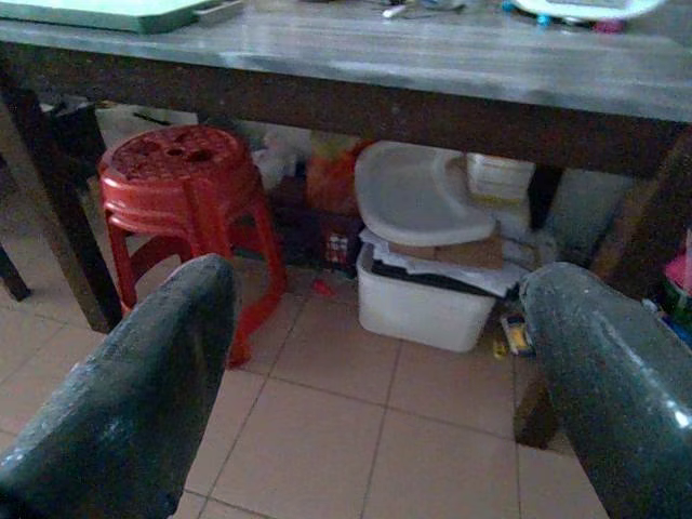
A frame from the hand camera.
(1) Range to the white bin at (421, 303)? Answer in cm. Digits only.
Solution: 97.9
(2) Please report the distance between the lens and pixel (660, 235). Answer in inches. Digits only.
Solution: 21.0
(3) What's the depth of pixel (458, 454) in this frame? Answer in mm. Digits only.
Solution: 873
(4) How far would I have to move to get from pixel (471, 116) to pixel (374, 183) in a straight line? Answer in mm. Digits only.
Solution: 614
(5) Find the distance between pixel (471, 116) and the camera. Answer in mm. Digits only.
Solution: 498
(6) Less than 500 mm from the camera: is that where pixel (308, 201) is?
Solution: no
